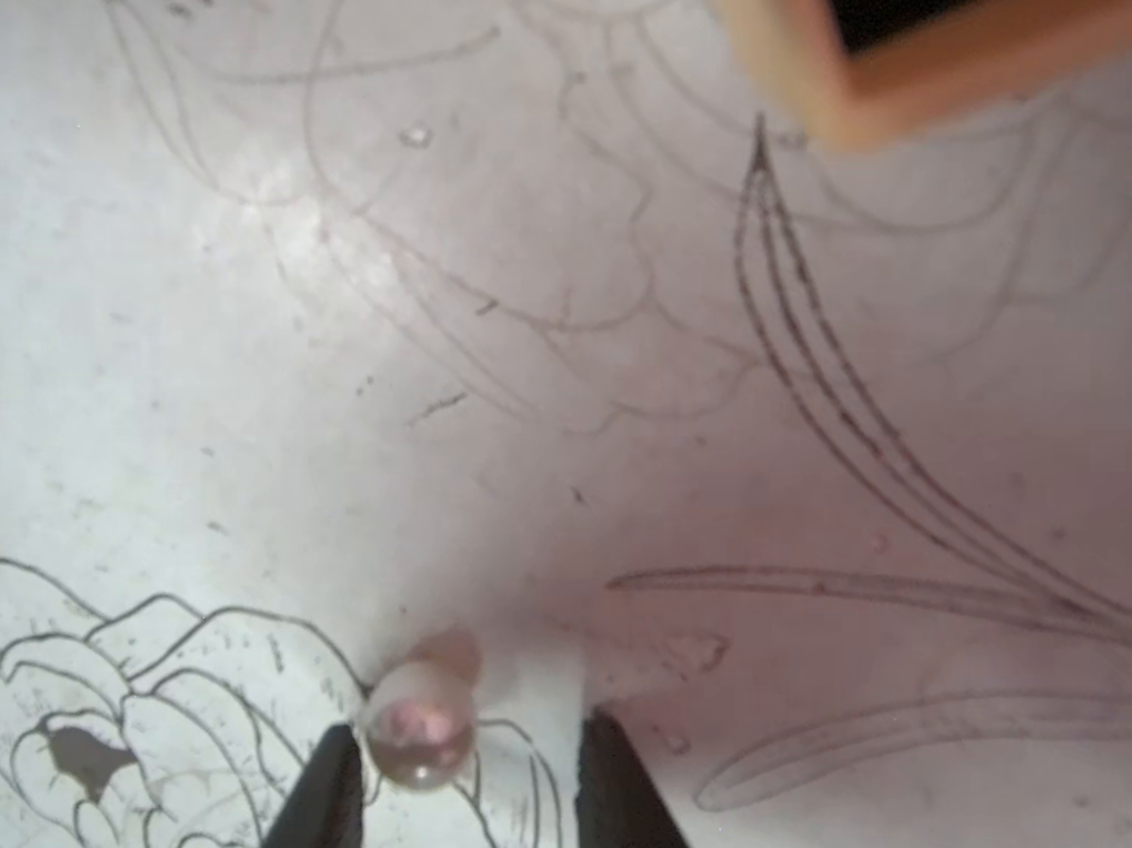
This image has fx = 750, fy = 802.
- Need depth of the small pale bead seen at (422,719) from the camera.
- 93 mm.
- Set the gripper width for the small pale bead seen at (422,719): how wide is it?
- 15 mm.
